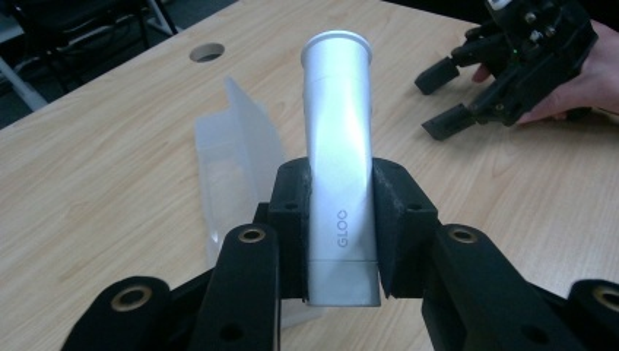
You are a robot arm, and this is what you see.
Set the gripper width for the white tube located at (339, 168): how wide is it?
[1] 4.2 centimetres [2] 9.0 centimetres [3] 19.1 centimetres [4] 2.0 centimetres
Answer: 4
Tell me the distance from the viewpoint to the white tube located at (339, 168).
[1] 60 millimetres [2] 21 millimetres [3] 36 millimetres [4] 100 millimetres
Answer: 4
